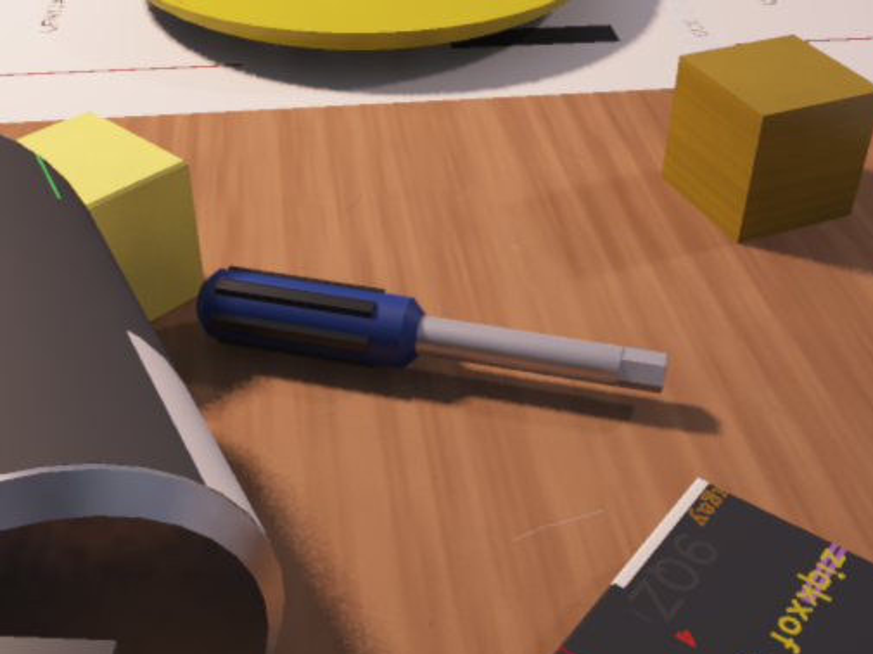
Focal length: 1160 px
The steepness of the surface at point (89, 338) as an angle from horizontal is 37 deg.
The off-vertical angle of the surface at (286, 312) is 37 deg.
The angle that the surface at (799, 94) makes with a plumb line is 90 deg.
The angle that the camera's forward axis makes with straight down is 52 deg.
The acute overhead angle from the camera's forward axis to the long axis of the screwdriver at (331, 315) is 77 deg.
